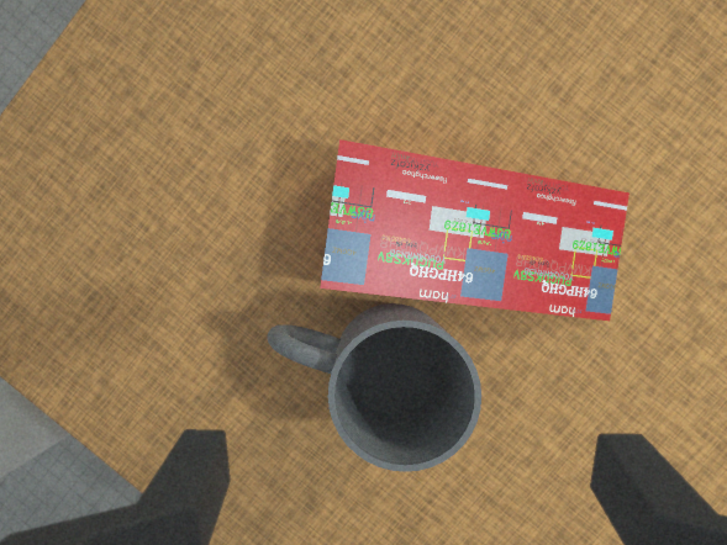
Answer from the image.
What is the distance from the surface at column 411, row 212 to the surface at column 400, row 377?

10.1 cm

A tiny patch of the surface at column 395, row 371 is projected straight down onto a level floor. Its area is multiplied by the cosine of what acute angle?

0 degrees

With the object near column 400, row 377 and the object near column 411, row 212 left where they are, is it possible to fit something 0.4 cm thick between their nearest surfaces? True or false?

True

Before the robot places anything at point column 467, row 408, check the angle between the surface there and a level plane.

89 degrees

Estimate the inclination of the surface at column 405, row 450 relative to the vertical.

0 degrees

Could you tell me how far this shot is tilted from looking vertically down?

2 degrees

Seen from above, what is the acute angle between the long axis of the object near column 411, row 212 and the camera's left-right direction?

8 degrees

